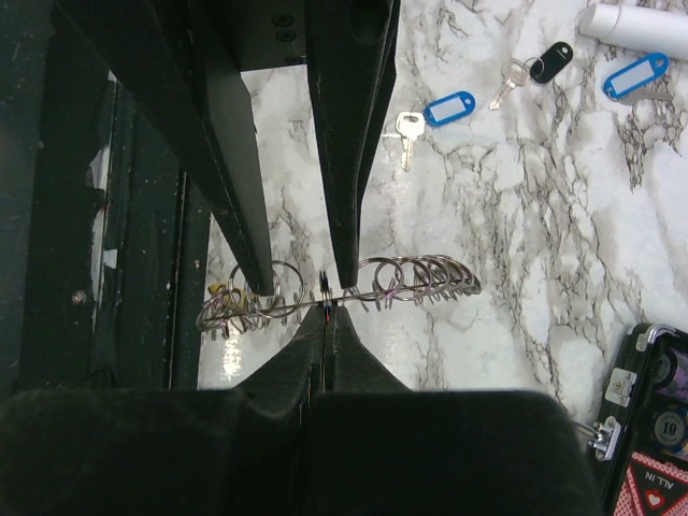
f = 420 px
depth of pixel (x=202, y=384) 358 millimetres.
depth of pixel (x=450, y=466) 30 millimetres.
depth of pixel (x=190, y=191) 369 millimetres.
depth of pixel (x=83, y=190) 361 millimetres.
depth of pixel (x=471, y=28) 383 millimetres.
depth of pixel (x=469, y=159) 376 millimetres.
